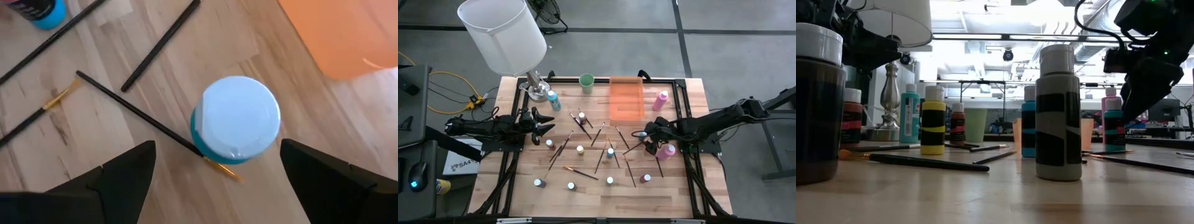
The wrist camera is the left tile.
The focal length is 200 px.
Q1. Distance the end effector must still advance to draw even with the brass-coloured ferrule located at (58,96) in inches?
A1. 2.5

Q2. Work out how much the end effector should move sideways and vertically to point at the brass-coloured ferrule located at (58,96). Give it in inches. Count right and down as positive.
A2. (-5.1, -0.4)

